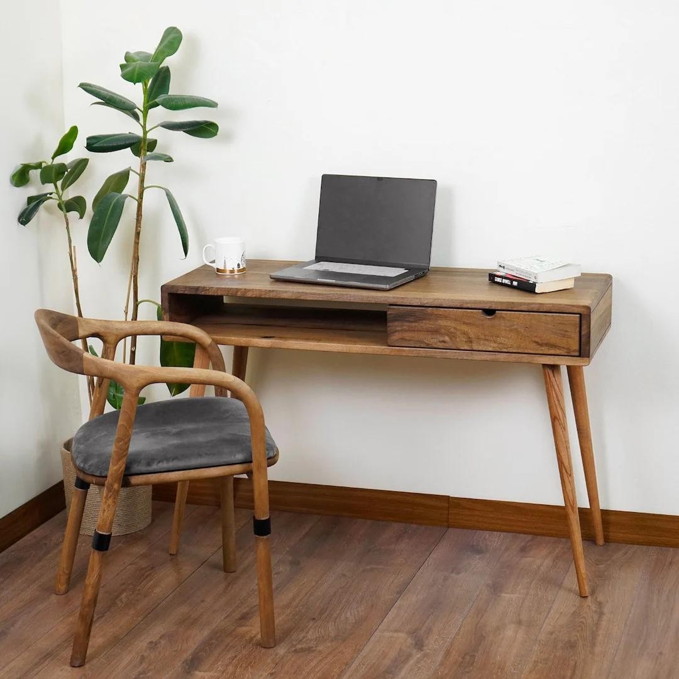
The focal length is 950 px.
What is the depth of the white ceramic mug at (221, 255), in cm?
254.3
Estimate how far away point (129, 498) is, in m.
2.736
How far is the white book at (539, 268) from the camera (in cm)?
228.9
